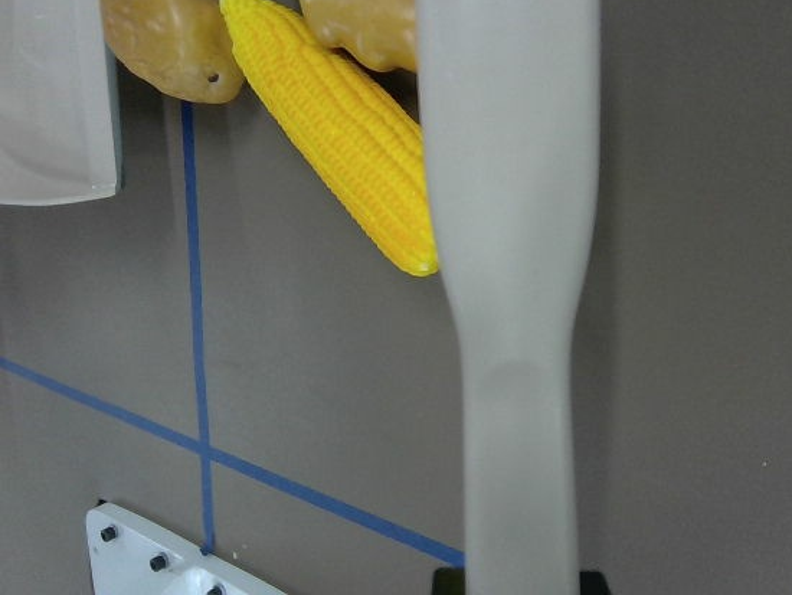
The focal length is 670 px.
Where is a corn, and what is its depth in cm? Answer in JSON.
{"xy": [343, 123], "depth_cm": 28.9}
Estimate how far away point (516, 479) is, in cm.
11.5
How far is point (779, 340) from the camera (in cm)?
25.4
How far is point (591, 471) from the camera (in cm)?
30.5
